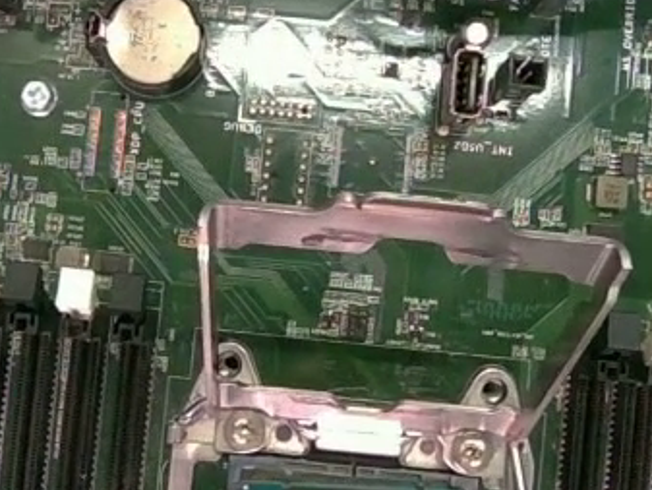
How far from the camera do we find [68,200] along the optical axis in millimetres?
161

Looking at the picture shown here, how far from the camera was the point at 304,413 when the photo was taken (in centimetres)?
15.1

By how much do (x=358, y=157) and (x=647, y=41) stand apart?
0.223 ft

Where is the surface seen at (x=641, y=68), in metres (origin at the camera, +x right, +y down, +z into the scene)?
(0.068, -0.038, 0.170)

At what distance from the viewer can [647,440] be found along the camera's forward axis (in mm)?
160

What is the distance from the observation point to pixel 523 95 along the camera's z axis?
6.50 inches

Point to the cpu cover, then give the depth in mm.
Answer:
(413, 221), 106 mm

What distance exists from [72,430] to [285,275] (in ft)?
0.18

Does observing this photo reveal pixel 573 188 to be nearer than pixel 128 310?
No

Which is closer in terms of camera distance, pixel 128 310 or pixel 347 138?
pixel 128 310

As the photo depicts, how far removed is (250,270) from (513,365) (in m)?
0.06

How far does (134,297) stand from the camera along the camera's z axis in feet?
0.47

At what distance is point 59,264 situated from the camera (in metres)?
0.16

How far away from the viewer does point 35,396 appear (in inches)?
6.07

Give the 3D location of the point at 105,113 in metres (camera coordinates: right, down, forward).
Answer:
(-0.047, -0.028, 0.163)

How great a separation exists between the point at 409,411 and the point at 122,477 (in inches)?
2.38

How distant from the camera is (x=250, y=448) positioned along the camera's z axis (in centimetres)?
15.4
